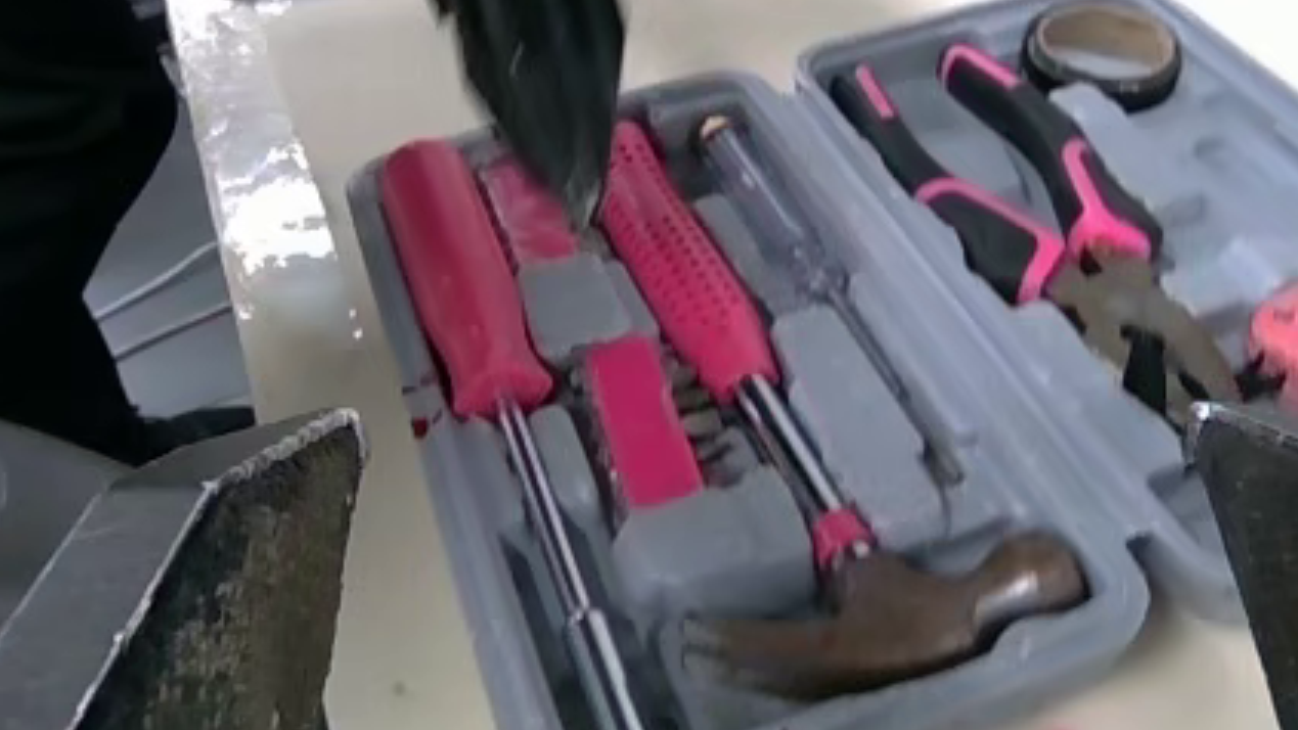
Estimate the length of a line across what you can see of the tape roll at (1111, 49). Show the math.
Actual size ≈ 4.3 cm
Opposite edges: (1028, 26), (1178, 69)
Size in the image = √((1178 − 1028)² + (69 − 26)²) = 156 px
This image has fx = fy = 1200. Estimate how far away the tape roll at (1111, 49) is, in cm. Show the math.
Depth = focal length × actual size ÷ size in the image = 1200 × 4.3 ÷ 156 = 33.1 cm
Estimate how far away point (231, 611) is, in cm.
7.3
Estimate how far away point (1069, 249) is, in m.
0.29
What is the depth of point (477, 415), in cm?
26.5
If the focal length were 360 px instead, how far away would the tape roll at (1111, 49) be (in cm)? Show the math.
Depth = focal length × actual size ÷ size in the image = 360 × 4.3 ÷ 156 = 9.9 cm
